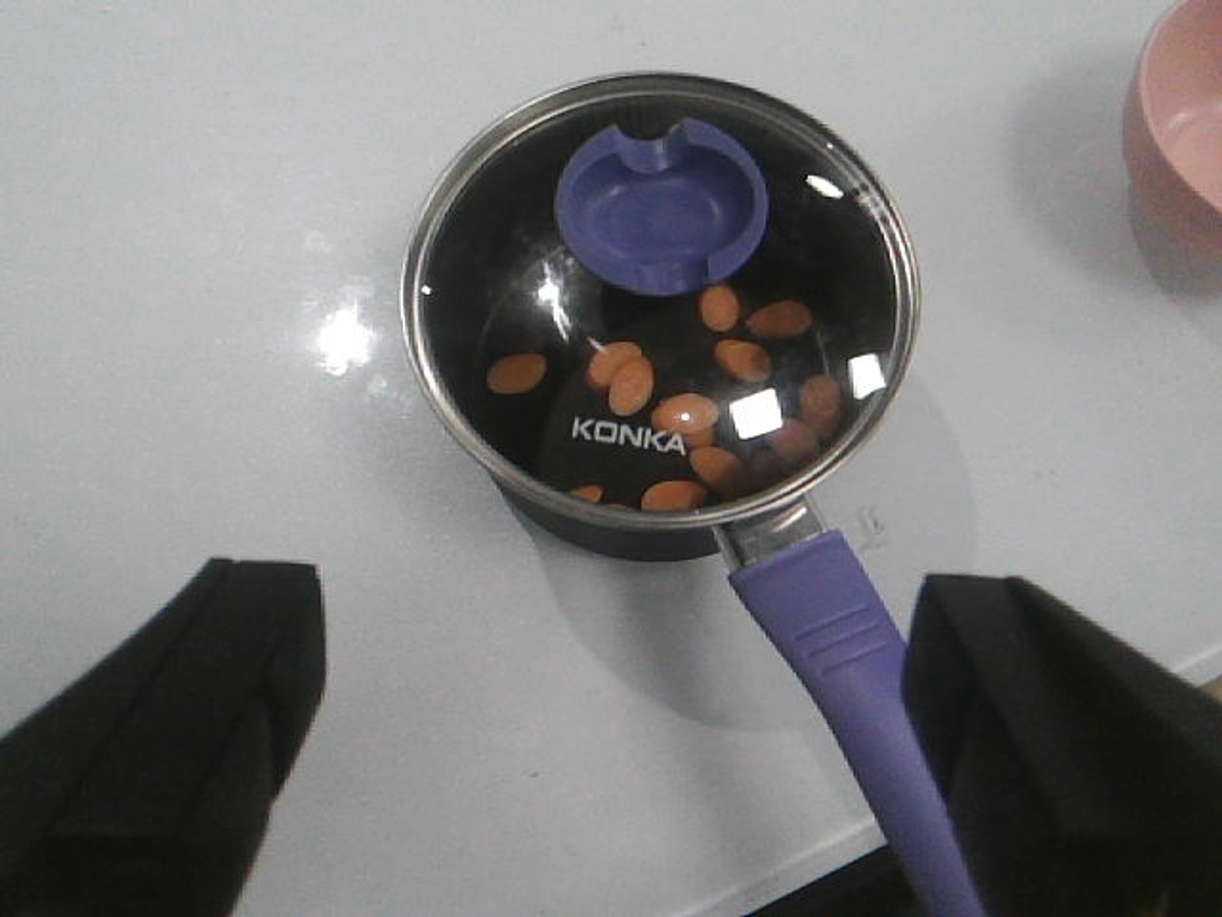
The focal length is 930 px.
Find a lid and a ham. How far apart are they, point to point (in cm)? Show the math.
Lid: pixel (499, 287), depth ~ 38.7 cm
Ham: pixel (692, 413), depth ~ 38.0 cm
Difference in the image plane ~ 9.5 cm
Depth difference = 38.7 - 38.0 = 0.7 cm
Straight-line distance = sqrt(difference in the image plane**2 + depth difference**2) = sqrt(9.5**2 + 0.7**2) = 9.5 cm
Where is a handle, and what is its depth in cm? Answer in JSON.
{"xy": [841, 640], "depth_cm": 26.6}
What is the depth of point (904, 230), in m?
0.32
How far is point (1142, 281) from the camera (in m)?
0.41
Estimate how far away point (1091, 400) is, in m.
0.39
